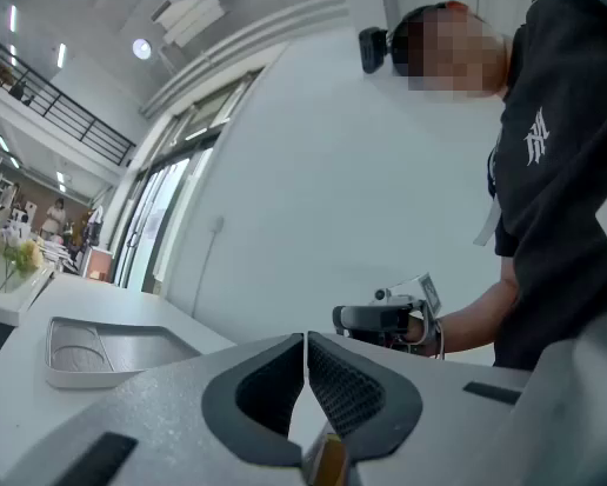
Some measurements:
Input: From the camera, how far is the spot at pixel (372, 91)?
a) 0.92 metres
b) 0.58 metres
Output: a
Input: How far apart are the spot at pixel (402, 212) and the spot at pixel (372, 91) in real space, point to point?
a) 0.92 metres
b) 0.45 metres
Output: a
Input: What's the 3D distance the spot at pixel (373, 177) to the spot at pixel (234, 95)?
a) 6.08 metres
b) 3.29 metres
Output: b
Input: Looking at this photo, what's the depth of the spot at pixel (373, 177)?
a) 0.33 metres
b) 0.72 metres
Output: b
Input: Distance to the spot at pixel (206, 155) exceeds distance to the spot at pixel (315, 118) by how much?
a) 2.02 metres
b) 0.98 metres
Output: b
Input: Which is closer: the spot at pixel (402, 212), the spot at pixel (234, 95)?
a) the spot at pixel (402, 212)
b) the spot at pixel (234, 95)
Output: a
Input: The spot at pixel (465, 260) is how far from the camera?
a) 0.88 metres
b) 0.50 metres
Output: b
